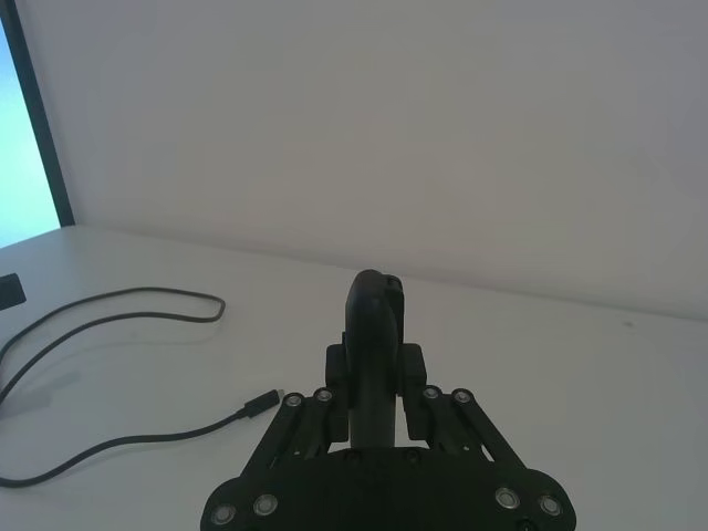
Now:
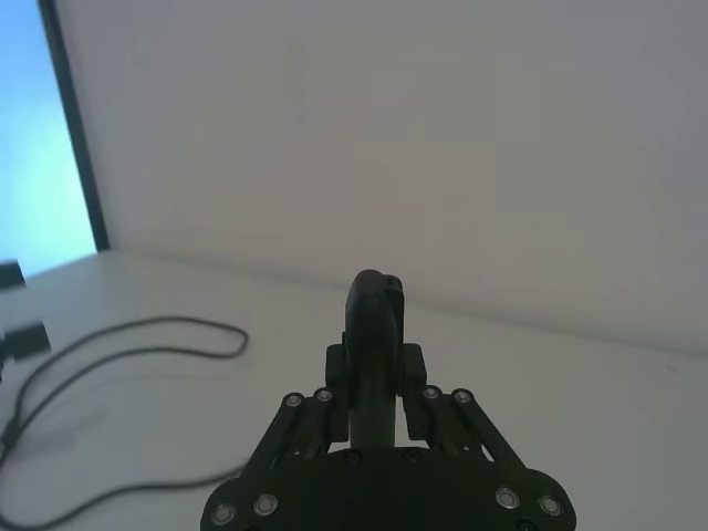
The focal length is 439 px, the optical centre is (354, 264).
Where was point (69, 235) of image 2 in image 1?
[30, 210]
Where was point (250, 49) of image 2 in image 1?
[220, 17]
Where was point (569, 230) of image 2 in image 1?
[530, 197]
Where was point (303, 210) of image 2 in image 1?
[276, 181]
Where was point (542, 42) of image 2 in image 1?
[506, 16]
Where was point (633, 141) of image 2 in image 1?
[588, 112]
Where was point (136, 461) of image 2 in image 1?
[122, 418]
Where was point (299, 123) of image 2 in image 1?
[271, 93]
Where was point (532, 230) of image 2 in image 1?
[496, 198]
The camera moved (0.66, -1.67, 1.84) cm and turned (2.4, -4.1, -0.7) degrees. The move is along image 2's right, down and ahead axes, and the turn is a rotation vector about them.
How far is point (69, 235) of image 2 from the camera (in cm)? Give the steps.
Match in image 1: (30, 210)
Lens distortion: small
With the camera's turn undone = (30, 210) rotated by (-2.4, 4.1, 0.7) degrees = (78, 227)
Disparity in x = 78 − 69 = 9 px, too small to triangulate
Depth ≈ 89.5 cm
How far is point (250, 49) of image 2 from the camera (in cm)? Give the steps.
Match in image 1: (220, 17)
Lens distortion: small
With the camera's turn undone = (220, 17) rotated by (-2.4, 4.1, 0.7) degrees = (259, 44)
Disparity in x = 259 − 250 = 9 px, too small to triangulate
Depth ≈ 55.6 cm
